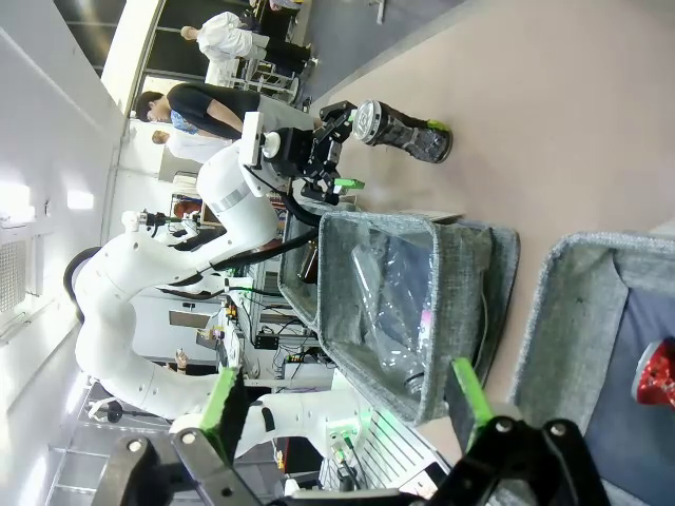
I want to know how far the point at (621, 207) is from the camera. Give it in m.
0.257 metres
How far does the camera sit from the point at (645, 136) (m)?
0.231 metres
The point at (495, 101) is how far from the camera (m)?
0.409 metres
Between the point at (471, 163) and the point at (232, 351), how much farther out is the latter (m)?
2.071 metres
